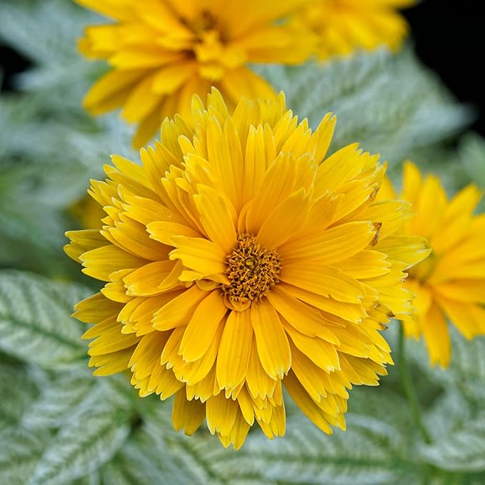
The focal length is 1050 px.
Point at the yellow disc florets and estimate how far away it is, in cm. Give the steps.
Location: (251, 271)
Opposite edges: (239, 305), (258, 244)
Size in the image = sqrt((258 - 239)**2 + (305 - 244)**2) = 64 px
Physical size ~ 1.4 cm
Distance from the camera = focal length * physical size / size in the image = 1050 * 1.4 / 64 = 23.0 cm
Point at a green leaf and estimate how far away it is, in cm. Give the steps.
Location: (372, 100)
Opposite edges: (256, 68), (468, 121)
Size in the image = sqrt((468 - 256)**2 + (121 - 68)**2) = 219 px
Physical size ~ 7.0 cm
Distance from the camera = focal length * physical size / size in the image = 1050 * 7.0 / 219 = 33.6 cm
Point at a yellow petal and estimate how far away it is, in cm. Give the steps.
Location: (271, 340)
Opposite edges: (260, 301), (281, 378)
Size in the image = sqrt((281 - 260)**2 + (378 - 301)**2) = 80 px
Physical size ~ 1.7 cm
Distance from the camera = focal length * physical size / size in the image = 1050 * 1.7 / 80 = 22.3 cm
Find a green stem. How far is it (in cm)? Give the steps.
Location: (411, 387)
Opposite edges: (401, 323), (425, 441)
Size in the image = sqrt((425 - 401)**2 + (441 - 323)**2) = 120 px
Physical size ~ 3.1 cm
Distance from the camera = focal length * physical size / size in the image = 1050 * 3.1 / 120 = 27.1 cm
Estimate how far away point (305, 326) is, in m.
0.224
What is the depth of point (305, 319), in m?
0.225
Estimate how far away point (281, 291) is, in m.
0.234
